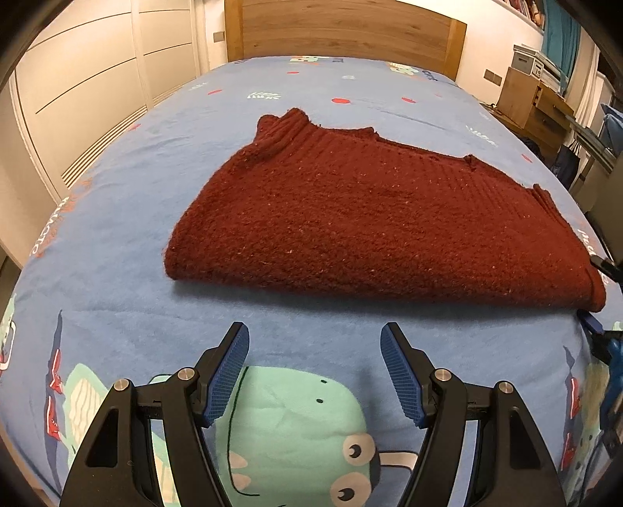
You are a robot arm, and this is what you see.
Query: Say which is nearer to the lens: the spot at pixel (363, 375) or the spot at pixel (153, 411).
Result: the spot at pixel (153, 411)
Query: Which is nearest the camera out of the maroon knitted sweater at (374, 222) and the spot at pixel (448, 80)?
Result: the maroon knitted sweater at (374, 222)
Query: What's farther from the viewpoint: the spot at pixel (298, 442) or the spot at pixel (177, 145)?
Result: the spot at pixel (177, 145)
